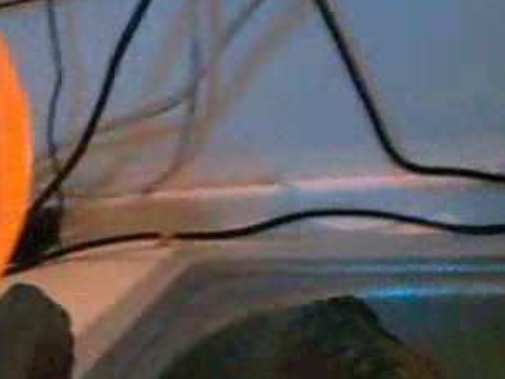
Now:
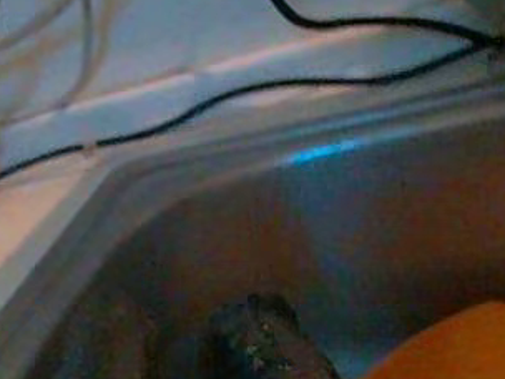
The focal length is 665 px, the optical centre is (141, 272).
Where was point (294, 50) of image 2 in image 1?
[385, 185]
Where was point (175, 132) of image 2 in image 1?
[253, 240]
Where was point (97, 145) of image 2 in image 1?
[174, 237]
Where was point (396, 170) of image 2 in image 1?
[474, 327]
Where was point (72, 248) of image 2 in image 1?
[138, 343]
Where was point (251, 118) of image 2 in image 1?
[332, 243]
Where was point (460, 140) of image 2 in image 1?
out of view
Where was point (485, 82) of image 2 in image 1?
out of view
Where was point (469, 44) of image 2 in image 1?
out of view
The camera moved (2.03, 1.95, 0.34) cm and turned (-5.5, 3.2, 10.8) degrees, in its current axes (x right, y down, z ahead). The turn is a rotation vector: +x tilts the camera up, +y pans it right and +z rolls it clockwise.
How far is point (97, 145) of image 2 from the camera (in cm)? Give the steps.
Match in image 1: (174, 237)
Lens distortion: small
Without the rotation = (174, 237) rotated by (5.5, -3.2, -10.8) degrees = (124, 171)
Shift in x = 124 - 97 = 27 px
Pixels from centre = 124 - 141 = -17 px
Depth = (focal length × move right - pixels from centre × move ahead) / shift = (665 × 2.03 - (-17) × 0.34) / 27 = (1349.95 - (-5.78)) / 27 = 1355.73 / 27 = 50.2 cm
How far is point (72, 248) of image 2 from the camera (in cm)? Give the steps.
Match in image 1: (138, 343)
Lens distortion: small
Without the rotation = (138, 343) rotated by (5.5, -3.2, -10.8) degrees = (108, 282)
Shift in x = 108 - 72 = 36 px
Pixels from centre = 108 - 141 = -33 px
Depth = (focal length × move right - pixels from centre × move ahead) / shift = (665 × 2.03 - (-33) × 0.34) / 36 = (1349.95 - (-11.22)) / 36 = 1361.17 / 36 = 37.8 cm
